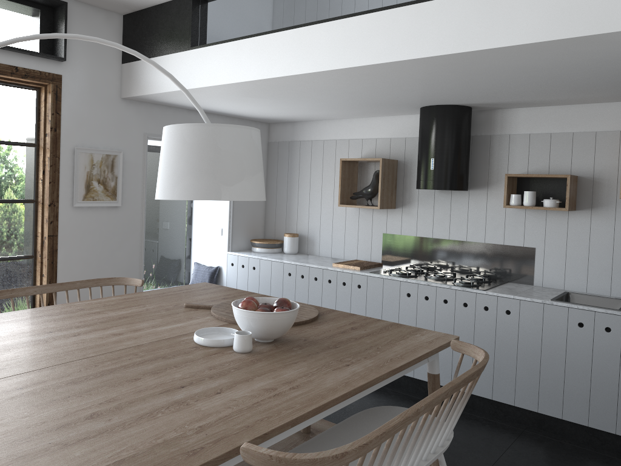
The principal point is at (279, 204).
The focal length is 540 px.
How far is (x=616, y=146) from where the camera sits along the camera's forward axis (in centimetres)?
385

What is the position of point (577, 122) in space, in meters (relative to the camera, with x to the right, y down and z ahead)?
(2.23, -0.61, 4.02)

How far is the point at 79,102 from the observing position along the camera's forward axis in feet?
13.9

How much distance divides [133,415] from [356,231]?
3838 millimetres

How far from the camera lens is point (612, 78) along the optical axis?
3.10 metres

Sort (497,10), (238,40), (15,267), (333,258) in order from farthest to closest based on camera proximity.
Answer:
(333,258) > (15,267) > (238,40) > (497,10)

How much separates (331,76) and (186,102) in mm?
1741

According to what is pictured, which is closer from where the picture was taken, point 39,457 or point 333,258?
point 39,457

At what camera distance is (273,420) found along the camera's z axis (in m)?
1.63

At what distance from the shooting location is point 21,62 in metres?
3.89

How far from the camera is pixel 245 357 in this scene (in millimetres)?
2204

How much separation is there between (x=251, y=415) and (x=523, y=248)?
10.9 feet

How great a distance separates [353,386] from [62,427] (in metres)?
0.97

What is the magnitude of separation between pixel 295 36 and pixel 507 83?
1.36 meters

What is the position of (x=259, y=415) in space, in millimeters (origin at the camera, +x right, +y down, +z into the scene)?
(-61, 653, 1654)

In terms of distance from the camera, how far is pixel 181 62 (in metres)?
4.02

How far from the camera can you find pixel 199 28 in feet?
13.1

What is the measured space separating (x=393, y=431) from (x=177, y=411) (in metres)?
0.66

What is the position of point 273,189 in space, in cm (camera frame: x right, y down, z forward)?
(-7, -17, 595)

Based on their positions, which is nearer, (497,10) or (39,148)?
(497,10)

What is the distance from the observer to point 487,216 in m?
4.44

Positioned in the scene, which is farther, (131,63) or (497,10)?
(131,63)

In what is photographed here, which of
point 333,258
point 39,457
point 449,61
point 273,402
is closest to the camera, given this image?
point 39,457
